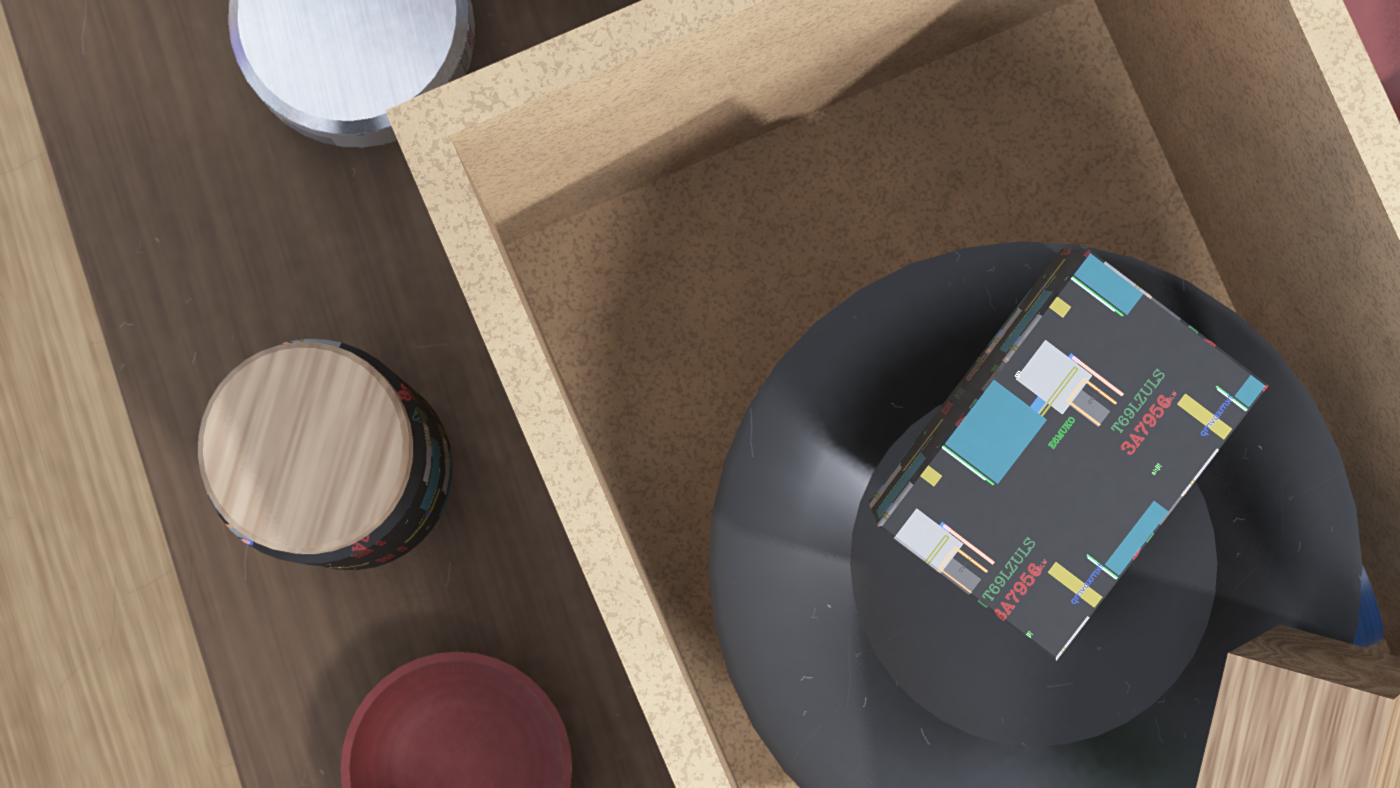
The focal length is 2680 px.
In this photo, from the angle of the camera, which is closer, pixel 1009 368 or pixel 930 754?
pixel 1009 368

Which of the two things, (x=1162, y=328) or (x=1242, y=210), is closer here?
(x=1162, y=328)

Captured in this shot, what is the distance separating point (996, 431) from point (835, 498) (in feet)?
0.381

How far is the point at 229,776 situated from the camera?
1.846 m

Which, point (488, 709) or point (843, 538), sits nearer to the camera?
point (843, 538)

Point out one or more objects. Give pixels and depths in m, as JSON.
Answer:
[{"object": "box", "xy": [1064, 448], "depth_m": 0.766}]

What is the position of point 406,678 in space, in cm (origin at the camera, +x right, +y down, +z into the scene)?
(-10.3, 10.0, 93.8)

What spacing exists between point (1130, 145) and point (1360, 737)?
0.292m

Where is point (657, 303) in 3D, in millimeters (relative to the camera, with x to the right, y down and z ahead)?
(-15, -33, 966)

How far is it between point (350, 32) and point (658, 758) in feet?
0.917

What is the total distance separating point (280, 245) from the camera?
970 mm

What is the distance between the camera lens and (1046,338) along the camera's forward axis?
764mm

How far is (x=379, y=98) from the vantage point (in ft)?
3.083

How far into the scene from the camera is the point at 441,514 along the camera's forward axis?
955mm

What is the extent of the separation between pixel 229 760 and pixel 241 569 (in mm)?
921

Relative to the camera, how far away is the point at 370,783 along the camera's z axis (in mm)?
941

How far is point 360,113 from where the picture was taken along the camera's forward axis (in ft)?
3.081

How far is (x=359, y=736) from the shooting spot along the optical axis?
93.5cm
